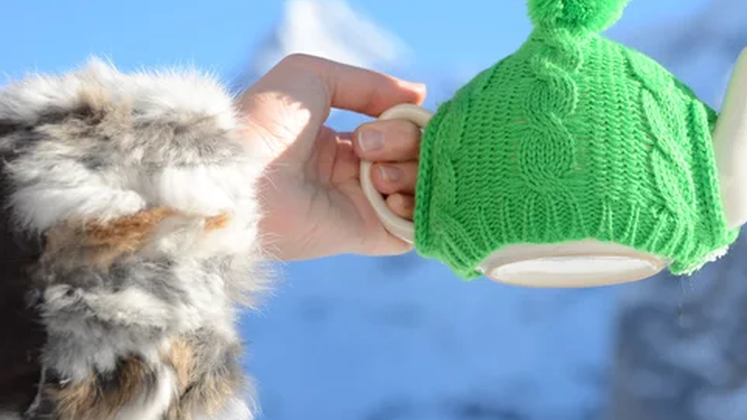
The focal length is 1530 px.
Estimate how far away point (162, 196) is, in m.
0.629
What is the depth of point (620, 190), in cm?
65.8
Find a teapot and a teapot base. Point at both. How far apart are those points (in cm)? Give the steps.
Teapot: at (584, 148), depth ≈ 66.3 cm
Teapot base: at (570, 265), depth ≈ 70.5 cm
Difference across the image ≈ 5.4 cm
Depth difference = 70.5 - 66.3 = 4.2 cm
Distance = √(difference across the image² + depth difference²) = √(5.4² + 4.2²) = 6.8 cm
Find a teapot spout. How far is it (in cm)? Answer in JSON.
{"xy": [746, 134], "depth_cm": 68.8}
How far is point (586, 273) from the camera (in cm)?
71.1
